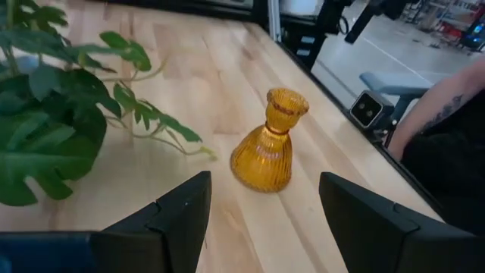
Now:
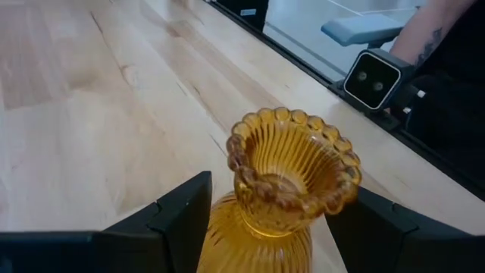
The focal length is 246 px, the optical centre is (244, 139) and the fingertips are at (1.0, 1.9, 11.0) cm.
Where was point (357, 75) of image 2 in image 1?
[359, 105]
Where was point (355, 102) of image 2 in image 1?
[355, 122]
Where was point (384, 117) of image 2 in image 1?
[372, 135]
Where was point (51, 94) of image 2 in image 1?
[182, 76]
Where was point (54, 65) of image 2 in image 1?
[183, 61]
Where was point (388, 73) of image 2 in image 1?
[376, 106]
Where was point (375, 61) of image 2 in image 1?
[370, 98]
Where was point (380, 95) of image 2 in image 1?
[370, 119]
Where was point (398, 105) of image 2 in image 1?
[381, 128]
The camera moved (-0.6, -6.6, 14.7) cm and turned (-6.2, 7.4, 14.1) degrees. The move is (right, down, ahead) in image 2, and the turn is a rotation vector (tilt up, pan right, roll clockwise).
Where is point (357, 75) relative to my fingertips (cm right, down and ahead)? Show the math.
Same point in image 1: (359, 105)
Lens distortion: small
Without the rotation = (359, 105) rotated by (6.2, -7.4, -14.1) degrees = (311, 57)
Parallax in x = 311 − 357 = -46 px
Pixels from centre = 311 − 244 = 67 px
Depth = (focal length × move right − pixels from centre × move ahead) ÷ parallax = (246 × (-0.6) − 67 × 14.7) ÷ (-46) = (-147.6 − 984.9) ÷ (-46) = -1132.5 ÷ (-46) = 24.6 cm
Right of the camera = (x − centre x) × depth ÷ focal length = (357 − 244) × 24.6 ÷ 246 = 11.3 cm
Down from the camera = (y − centre y) × depth ÷ focal length = (75 − 139) × 24.6 ÷ 246 = -6.4 cm
From the fingertips = (right, down, depth) − fingertips = (11.3, -6.4, 24.6) − (1.0, 1.9, 11.0) = (10.3, -8.3, 13.6) cm
Between the fingers? no
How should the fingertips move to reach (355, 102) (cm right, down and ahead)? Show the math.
Same point in image 1: (355, 122)
Lens distortion: small
Without the rotation = (355, 122) rotated by (6.2, -7.4, -14.1) degrees = (310, 74)
Parallax in x = 310 − 355 = -45 px
Pixels from centre = 310 − 244 = 66 px
Depth = (focal length × move right − pixels from centre × move ahead) ÷ parallax = (246 × (-0.6) − 66 × 14.7) ÷ (-45) = (-147.6 − 970.2) ÷ (-45) = -1117.8 ÷ (-45) = 24.8 cm
Right of the camera = (x − centre x) × depth ÷ focal length = (355 − 244) × 24.8 ÷ 246 = 11.2 cm
Down from the camera = (y − centre y) × depth ÷ focal length = (102 − 139) × 24.8 ÷ 246 = -3.7 cm
From the fingertips = (right, down, depth) − fingertips = (11.2, -3.7, 24.8) − (1.0, 1.9, 11.0) = (10.2, -5.6, 13.8) cm
Between the fingers? no
